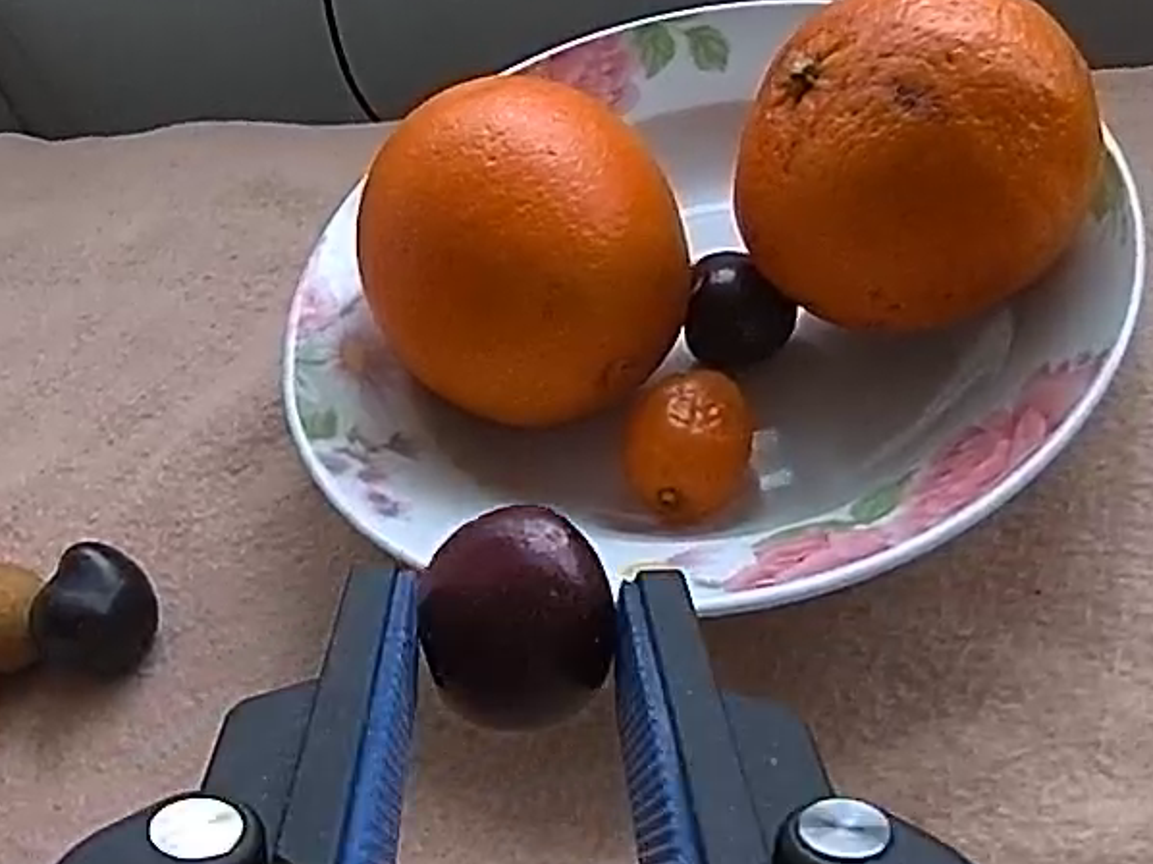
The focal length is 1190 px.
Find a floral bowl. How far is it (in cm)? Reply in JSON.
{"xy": [895, 446], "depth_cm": 20.6}
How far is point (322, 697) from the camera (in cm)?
9.5
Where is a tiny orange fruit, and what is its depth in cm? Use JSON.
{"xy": [691, 429], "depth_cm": 21.1}
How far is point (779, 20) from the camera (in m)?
0.292
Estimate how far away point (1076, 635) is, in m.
0.179
